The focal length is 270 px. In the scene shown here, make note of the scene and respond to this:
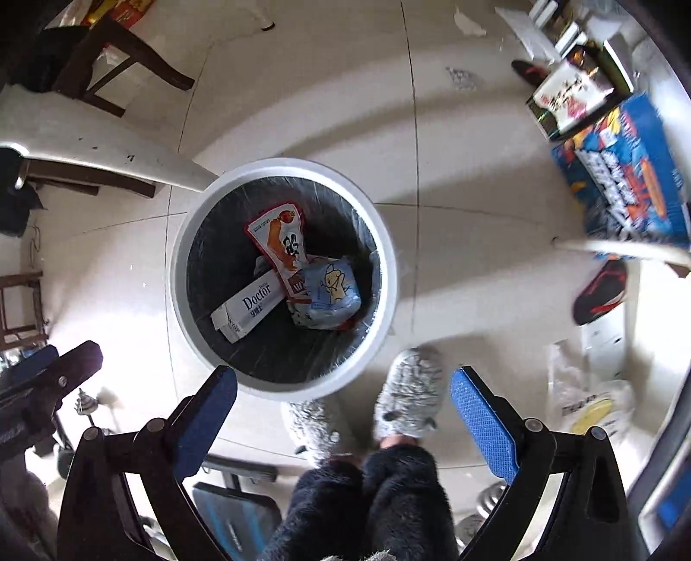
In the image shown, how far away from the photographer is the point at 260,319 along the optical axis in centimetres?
32.3

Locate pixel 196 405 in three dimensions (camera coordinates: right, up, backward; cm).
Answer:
(-5.0, -3.8, -7.6)

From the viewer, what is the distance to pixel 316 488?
383 mm

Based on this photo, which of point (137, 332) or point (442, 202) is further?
point (137, 332)

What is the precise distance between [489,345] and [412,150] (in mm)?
421

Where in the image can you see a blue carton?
(626, 181)

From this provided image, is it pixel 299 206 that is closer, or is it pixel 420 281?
pixel 299 206

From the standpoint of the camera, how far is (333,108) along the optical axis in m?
0.472

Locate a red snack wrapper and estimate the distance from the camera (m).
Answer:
(281,241), 0.370 m

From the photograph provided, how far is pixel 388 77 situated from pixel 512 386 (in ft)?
2.448

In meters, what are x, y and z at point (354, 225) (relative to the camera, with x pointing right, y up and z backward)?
(0.013, 0.076, -0.286)

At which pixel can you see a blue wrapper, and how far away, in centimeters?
[333, 289], 31.5 centimeters

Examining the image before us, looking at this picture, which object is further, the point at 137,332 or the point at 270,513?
the point at 137,332

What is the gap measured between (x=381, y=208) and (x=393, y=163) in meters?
0.096

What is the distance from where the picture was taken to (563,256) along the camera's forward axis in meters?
0.434

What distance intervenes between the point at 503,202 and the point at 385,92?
0.342 metres

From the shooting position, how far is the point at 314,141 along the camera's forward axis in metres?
0.486

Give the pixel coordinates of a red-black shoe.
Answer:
(598,294)

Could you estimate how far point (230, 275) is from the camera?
0.342 meters

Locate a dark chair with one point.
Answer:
(116, 64)

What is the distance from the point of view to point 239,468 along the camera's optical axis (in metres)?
0.576

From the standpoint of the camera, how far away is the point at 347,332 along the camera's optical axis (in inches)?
12.50
